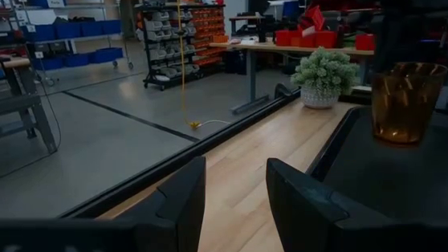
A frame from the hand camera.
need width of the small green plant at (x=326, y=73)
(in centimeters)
14.1 cm.
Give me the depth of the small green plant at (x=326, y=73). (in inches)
23.9 in.
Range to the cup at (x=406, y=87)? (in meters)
0.375 m.
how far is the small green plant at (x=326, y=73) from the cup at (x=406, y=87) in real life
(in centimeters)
24.2 cm.
